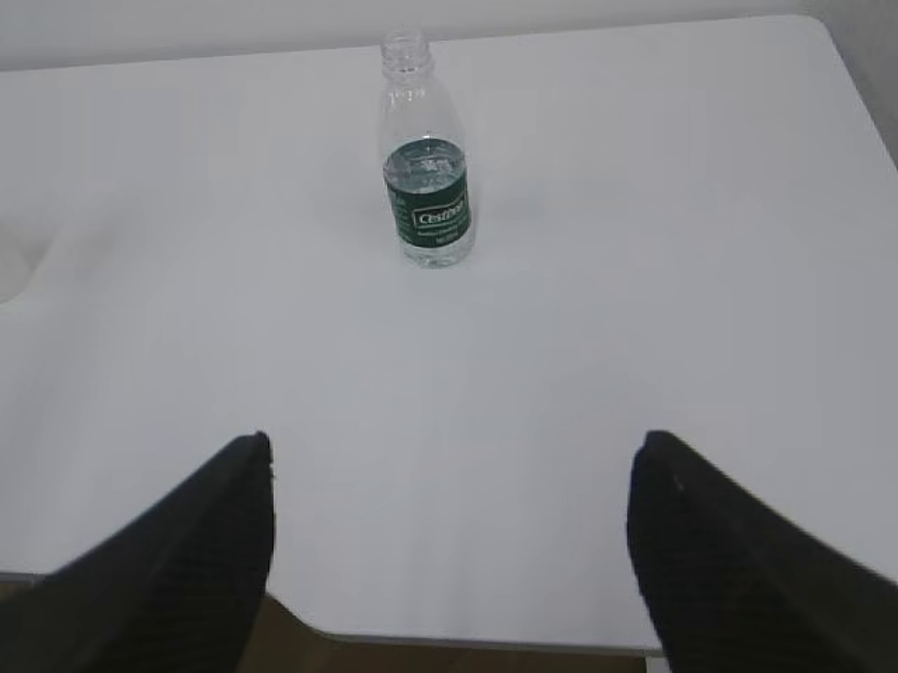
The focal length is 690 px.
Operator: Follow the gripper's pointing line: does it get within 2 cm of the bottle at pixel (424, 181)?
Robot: No.
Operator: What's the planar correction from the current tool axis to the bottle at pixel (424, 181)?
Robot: Left 0.7 cm, then down 3.9 cm.
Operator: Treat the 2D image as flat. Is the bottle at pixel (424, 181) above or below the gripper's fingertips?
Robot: Above.
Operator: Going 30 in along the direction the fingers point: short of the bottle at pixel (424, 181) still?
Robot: No.
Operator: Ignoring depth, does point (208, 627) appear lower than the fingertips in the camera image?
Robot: Yes.
